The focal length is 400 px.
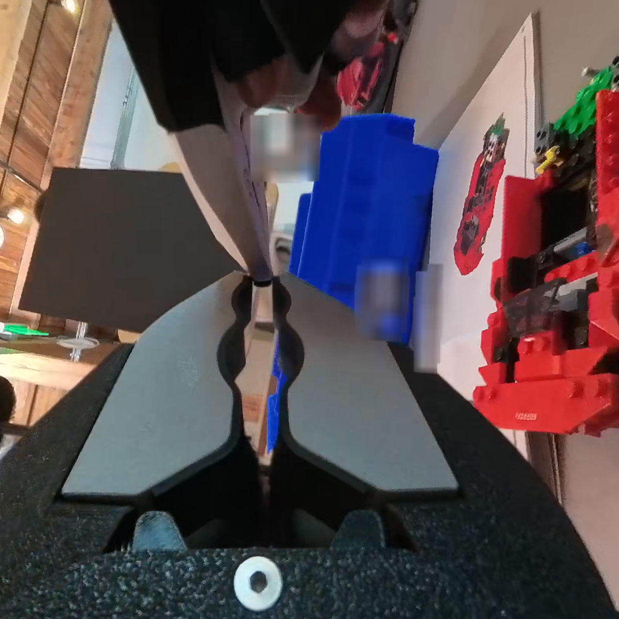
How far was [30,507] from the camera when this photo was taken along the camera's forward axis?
5.8cm

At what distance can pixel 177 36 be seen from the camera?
8.4cm

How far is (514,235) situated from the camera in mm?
180

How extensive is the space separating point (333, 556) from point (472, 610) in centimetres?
1.6

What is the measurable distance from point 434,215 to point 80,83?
530.0cm

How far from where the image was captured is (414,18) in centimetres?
55.9

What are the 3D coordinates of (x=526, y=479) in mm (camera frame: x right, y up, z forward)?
(34, -27, 71)

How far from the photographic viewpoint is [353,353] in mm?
94

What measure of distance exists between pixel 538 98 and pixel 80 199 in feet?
2.361

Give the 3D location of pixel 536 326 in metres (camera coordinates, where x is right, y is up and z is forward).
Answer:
(0.071, -0.005, 0.139)

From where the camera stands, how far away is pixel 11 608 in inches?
1.75

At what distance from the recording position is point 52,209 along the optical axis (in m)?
0.698

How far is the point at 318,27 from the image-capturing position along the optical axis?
0.295 feet

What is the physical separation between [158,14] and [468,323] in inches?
9.03

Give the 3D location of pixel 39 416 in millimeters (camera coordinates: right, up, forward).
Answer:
(-3026, -1180, 4154)

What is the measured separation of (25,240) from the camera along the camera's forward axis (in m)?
3.892
